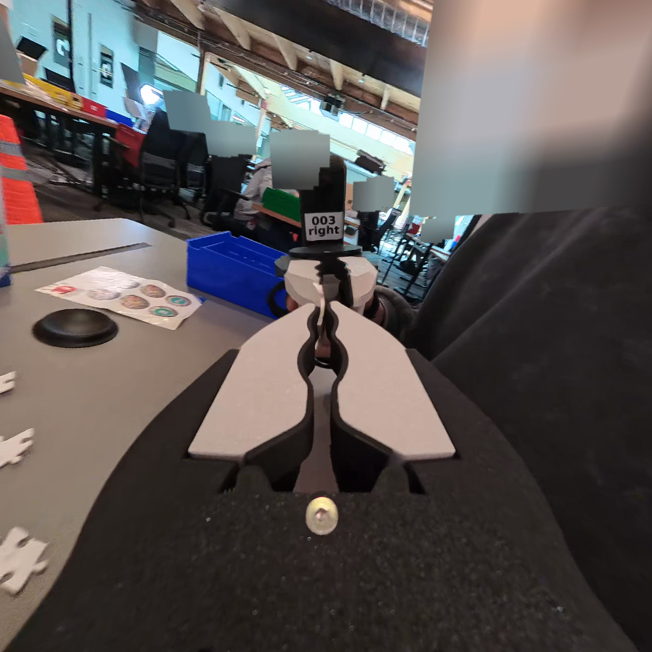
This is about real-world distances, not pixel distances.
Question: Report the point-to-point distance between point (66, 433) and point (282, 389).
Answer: 32.0 cm.

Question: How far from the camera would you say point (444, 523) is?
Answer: 4.8 cm.

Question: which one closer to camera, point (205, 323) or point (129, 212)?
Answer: Point (205, 323).

